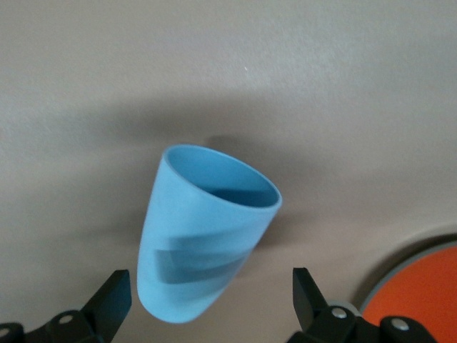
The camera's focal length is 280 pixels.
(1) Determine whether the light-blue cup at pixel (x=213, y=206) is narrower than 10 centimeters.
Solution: yes
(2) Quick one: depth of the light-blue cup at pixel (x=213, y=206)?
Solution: Approximately 14.1 centimeters.
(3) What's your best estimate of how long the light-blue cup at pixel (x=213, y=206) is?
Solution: Probably 11.4 centimeters.
